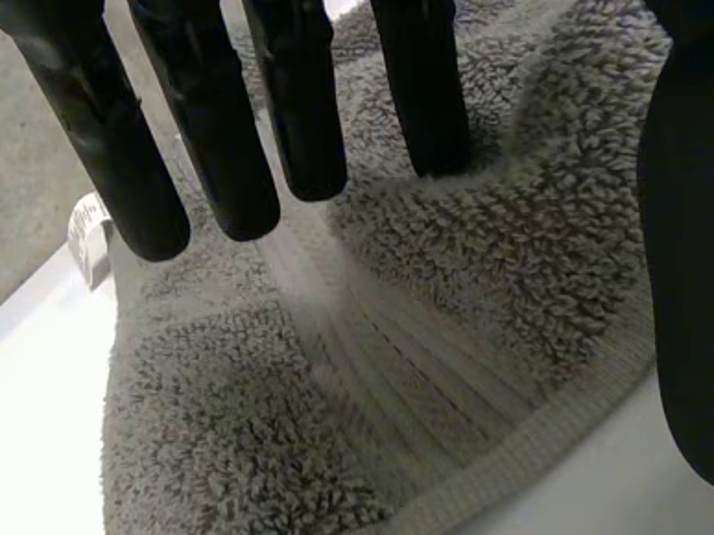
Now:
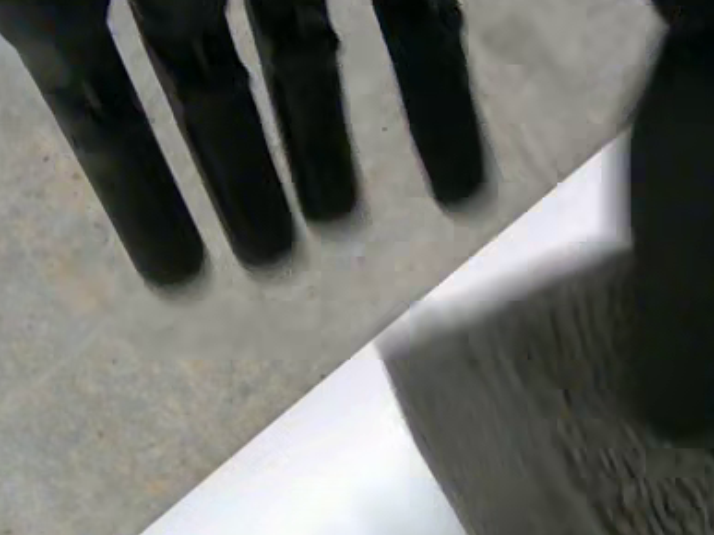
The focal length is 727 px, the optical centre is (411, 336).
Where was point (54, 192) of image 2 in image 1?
out of view
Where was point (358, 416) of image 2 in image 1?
out of view
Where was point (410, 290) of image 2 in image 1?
[44, 247]
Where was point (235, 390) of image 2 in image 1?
out of view
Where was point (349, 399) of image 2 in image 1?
out of view
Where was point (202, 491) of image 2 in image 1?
out of view
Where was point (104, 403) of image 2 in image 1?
out of view
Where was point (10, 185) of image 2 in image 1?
out of view
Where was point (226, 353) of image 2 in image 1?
out of view
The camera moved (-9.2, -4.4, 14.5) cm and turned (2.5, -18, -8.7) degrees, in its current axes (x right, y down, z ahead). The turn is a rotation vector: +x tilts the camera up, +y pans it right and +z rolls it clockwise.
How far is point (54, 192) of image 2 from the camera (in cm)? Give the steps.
Same point in image 1: out of view, so can't triangulate
Depth by eye: about 44.5 cm
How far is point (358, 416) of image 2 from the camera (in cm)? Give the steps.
Same point in image 1: out of view, so can't triangulate
Depth by eye: about 41.6 cm
